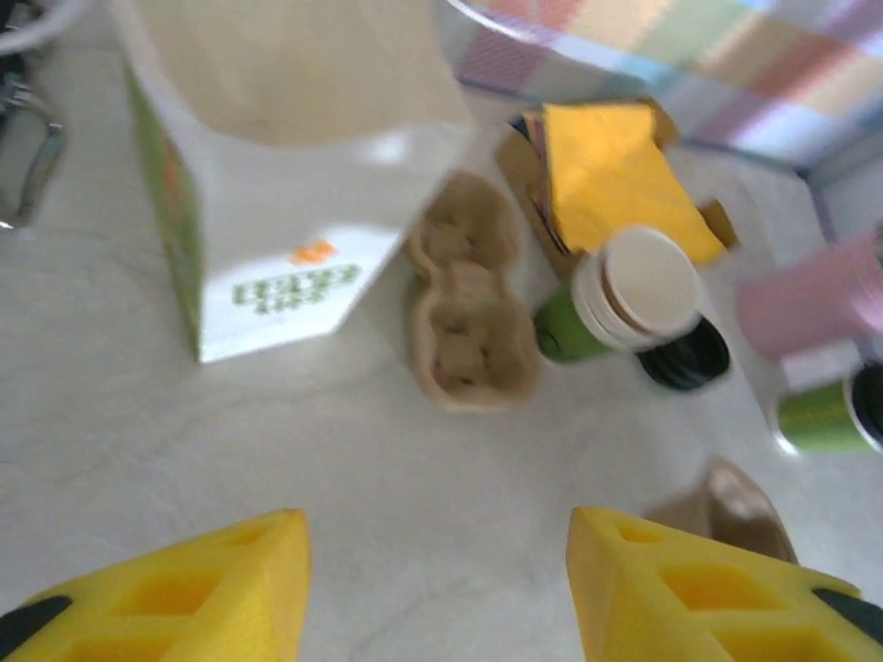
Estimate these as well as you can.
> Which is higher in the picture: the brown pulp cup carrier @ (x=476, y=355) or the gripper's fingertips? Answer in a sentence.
In the picture, the brown pulp cup carrier @ (x=476, y=355) appears higher than the gripper's fingertips.
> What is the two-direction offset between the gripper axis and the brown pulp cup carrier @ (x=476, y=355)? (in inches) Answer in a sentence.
The gripper should go 1.5 in to the right and 6.0 in down.
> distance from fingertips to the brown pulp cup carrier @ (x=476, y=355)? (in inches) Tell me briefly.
The brown pulp cup carrier @ (x=476, y=355) is 15.1 in away.
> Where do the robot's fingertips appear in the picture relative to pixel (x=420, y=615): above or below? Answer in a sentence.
The robot's fingertips appear above pixel (x=420, y=615) in the picture.
